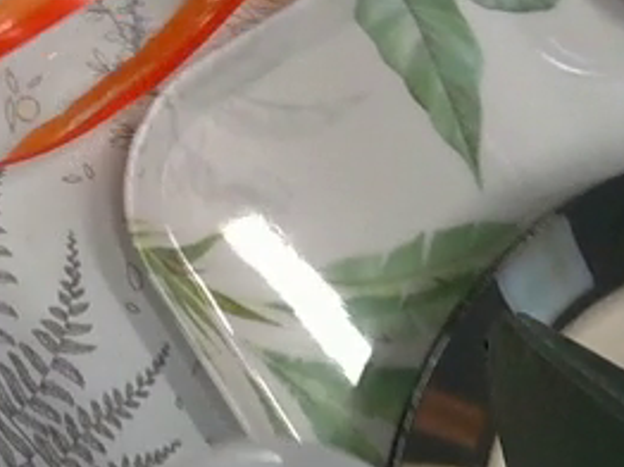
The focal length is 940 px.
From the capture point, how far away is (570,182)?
11.75 inches

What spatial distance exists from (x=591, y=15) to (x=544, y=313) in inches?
3.99

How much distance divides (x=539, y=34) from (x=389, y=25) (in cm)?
4.9

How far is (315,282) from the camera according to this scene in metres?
0.280

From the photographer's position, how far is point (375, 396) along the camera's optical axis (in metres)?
0.280

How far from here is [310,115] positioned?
284mm

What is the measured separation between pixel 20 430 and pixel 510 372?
170 millimetres

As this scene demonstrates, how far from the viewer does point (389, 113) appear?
0.289 metres

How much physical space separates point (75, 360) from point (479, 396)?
11.5cm

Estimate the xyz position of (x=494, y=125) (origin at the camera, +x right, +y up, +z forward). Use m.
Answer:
(0.056, 0.034, 0.295)

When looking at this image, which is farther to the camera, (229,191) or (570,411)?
(229,191)

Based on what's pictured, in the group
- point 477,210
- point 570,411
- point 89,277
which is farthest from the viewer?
point 477,210

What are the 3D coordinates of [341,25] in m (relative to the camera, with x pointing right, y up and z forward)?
(0.009, 0.064, 0.287)

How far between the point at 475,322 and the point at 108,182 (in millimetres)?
113

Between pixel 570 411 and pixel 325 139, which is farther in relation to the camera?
pixel 325 139

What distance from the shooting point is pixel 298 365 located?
27.7 cm

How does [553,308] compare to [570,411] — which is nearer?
[570,411]

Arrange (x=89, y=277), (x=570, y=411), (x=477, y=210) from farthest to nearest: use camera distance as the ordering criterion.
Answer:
1. (x=477, y=210)
2. (x=89, y=277)
3. (x=570, y=411)

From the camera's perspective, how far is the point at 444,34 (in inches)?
11.60

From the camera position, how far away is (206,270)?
27.4 cm

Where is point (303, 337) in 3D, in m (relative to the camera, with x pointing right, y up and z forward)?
(-0.003, -0.030, 0.278)

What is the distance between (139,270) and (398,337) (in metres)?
0.080

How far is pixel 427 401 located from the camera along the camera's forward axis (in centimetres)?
25.5
